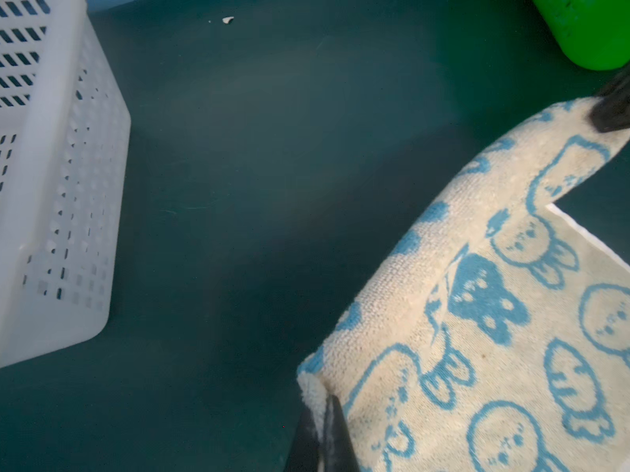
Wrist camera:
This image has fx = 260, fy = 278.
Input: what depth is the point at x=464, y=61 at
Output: Estimated at 10.5 inches.
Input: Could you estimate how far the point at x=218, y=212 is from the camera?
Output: That's 8.8 inches.
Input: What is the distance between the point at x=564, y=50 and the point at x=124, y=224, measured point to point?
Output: I get 17.1 inches.
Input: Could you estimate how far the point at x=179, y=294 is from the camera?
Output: Maybe 7.9 inches.
